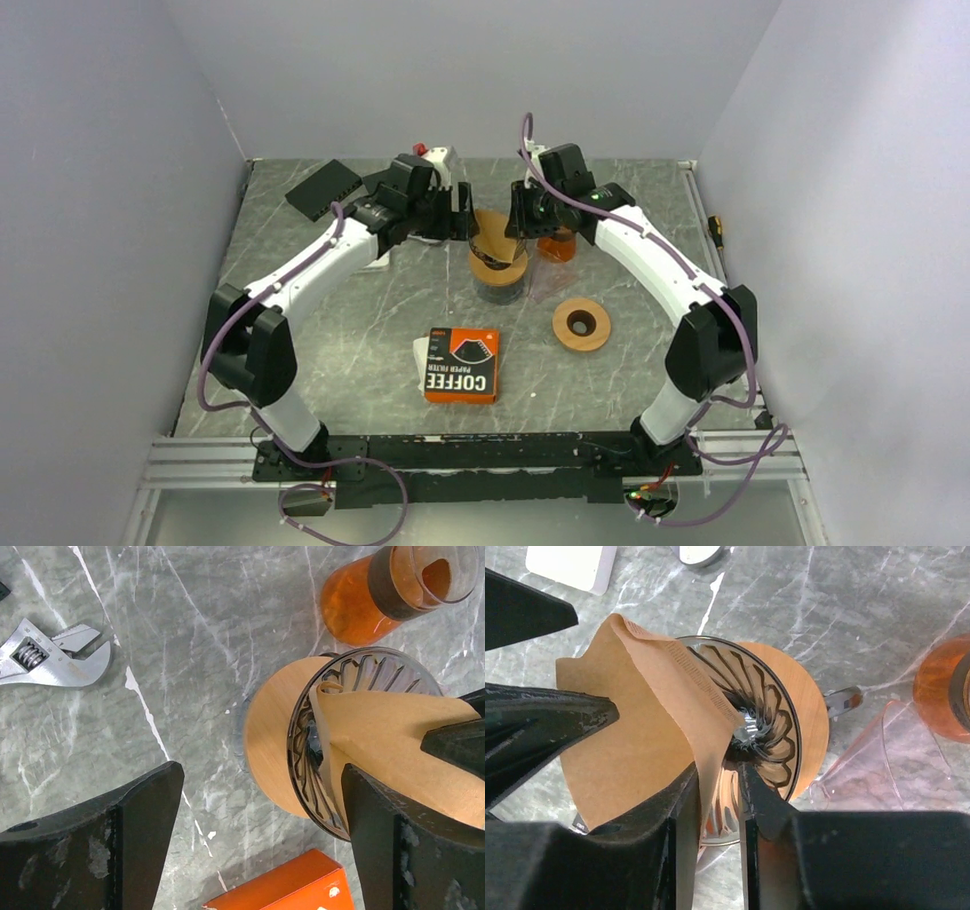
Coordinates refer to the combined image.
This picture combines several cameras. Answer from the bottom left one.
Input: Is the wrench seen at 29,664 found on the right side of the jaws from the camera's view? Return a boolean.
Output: false
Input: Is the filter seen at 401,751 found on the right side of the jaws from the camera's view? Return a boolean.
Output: true
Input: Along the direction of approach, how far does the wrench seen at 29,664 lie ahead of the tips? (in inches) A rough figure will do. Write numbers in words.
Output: five inches
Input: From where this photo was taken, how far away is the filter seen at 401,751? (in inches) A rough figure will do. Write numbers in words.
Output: six inches
